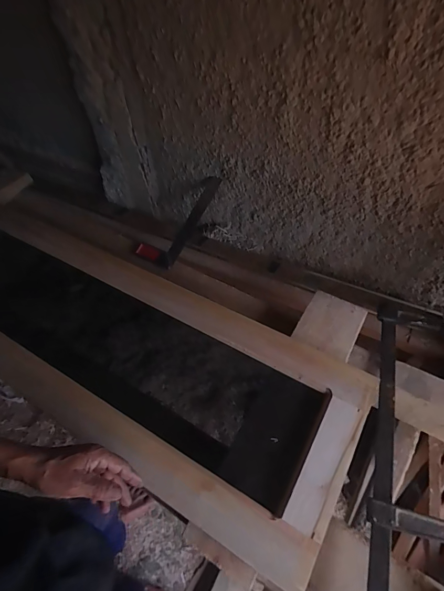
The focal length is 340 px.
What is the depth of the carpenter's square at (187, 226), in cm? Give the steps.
Opposite edges: (222, 179), (143, 259)
Real size ≈ 31.4 cm
Size in the image = √((222 - 143)² + (259 - 179)²) = 112 px
Distance = focal length × real size / size in the image = 340 × 31.4 / 112 = 95.3 cm
